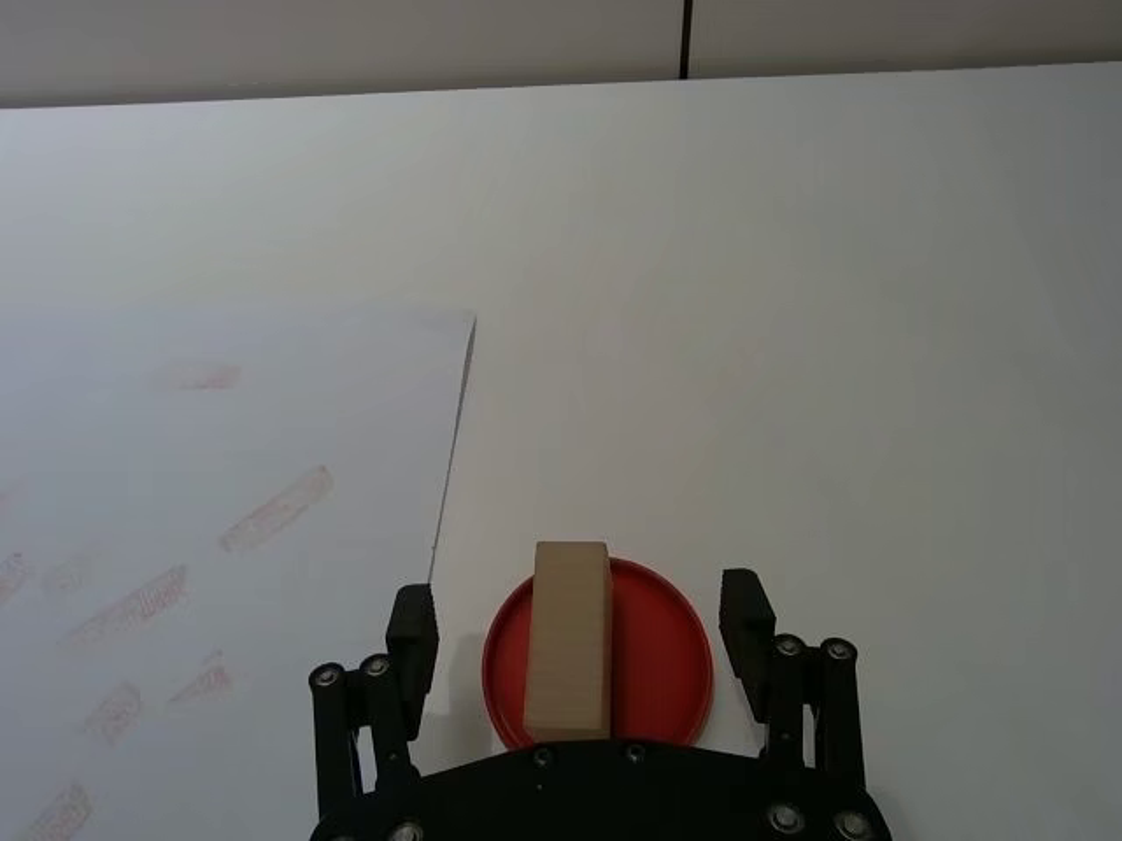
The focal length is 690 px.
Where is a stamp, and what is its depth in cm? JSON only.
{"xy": [570, 636], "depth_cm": 16.8}
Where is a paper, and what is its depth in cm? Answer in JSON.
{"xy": [213, 508], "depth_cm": 24.5}
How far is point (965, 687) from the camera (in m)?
0.199
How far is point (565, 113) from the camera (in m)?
0.363
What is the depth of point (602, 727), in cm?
15.5
